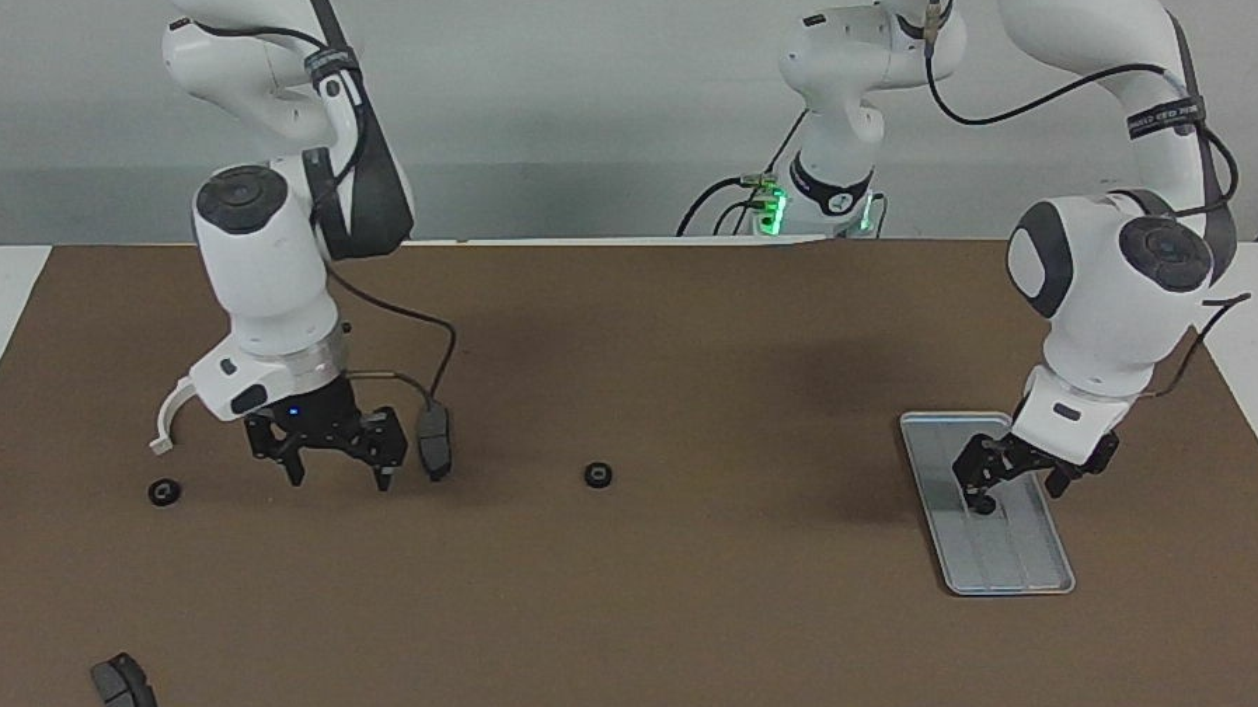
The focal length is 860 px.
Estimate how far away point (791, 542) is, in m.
0.970
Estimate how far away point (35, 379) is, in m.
1.081
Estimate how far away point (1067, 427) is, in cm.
73.6
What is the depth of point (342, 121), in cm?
74.5
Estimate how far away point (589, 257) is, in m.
1.231
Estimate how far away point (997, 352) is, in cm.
113.6
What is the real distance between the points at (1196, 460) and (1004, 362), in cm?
24.4
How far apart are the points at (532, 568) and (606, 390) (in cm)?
26.4
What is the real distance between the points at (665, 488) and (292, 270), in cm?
51.5
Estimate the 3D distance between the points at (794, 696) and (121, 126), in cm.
170.8
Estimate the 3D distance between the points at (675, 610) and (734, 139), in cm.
127.3
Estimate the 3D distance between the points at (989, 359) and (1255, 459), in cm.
32.4
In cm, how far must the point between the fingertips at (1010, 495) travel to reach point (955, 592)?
12.0
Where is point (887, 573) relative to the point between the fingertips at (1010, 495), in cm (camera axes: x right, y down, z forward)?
-12.1, 8.8, 3.1
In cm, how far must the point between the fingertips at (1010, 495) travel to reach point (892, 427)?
17.3
